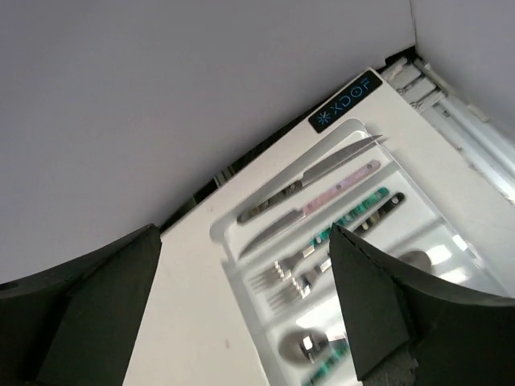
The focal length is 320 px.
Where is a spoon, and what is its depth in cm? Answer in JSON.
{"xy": [299, 346], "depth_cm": 39.0}
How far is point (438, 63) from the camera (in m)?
0.40
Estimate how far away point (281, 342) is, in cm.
40.3
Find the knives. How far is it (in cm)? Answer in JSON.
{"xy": [322, 173], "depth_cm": 42.8}
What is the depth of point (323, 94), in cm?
46.8
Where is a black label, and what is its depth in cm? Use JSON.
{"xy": [348, 100], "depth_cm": 43.9}
